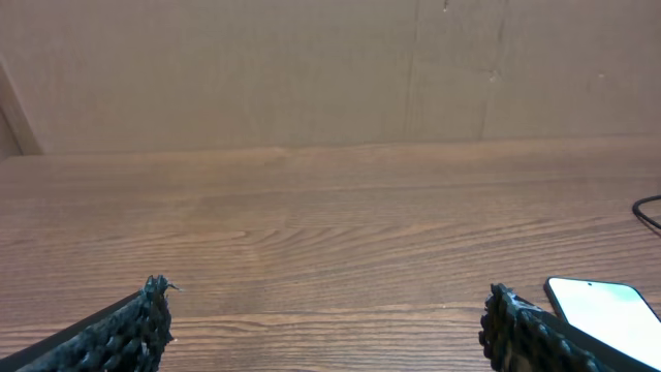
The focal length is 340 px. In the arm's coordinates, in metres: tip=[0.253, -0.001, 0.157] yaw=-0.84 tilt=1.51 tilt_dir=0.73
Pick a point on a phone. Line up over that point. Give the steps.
Phone: pixel (604, 308)
Spot straight below the gripper: below the picture
Offset right in the picture ≈ 0.236 m
Offset up in the picture ≈ 0.133 m
Picture right, in the arm's axes = (cos(yaw), sin(yaw)) = (cos(-0.84), sin(-0.84)) = (0.667, -0.745)
Picture up, in the arm's axes = (-sin(yaw), cos(yaw)) = (0.745, 0.667)
Move = offset right · picture right + offset up · picture up = 0.236 · (0.667, -0.745) + 0.133 · (0.745, 0.667) = (0.256, -0.087) m
Target = tip + move = (0.253, -0.001) + (0.256, -0.087) = (0.509, -0.088) m
Length of the move = √(0.256² + (-0.087)²) = 0.270 m
Lined up already (within 0.02 m)? 0.270 ≥ 0.02, so no
